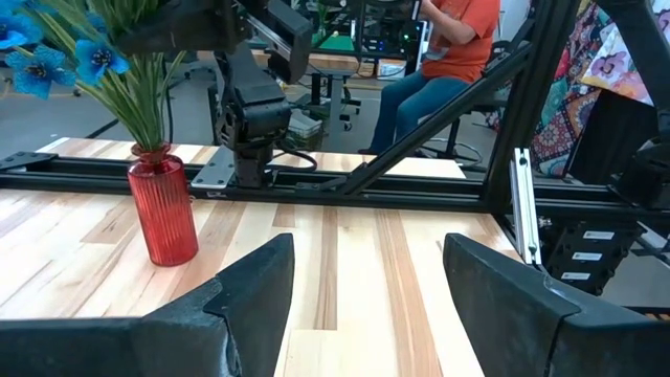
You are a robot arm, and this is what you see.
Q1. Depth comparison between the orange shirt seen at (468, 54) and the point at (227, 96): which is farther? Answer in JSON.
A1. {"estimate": "orange shirt seen at (468, 54)"}

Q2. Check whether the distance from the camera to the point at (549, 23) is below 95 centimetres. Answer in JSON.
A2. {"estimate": true}

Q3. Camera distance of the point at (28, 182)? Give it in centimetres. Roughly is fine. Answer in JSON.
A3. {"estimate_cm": 48}

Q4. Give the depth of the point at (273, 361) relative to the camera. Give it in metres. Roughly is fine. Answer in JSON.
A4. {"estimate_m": 0.09}

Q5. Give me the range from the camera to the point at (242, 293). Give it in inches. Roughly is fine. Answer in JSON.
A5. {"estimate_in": 3}

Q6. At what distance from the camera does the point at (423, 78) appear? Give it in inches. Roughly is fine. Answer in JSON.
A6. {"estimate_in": 86}

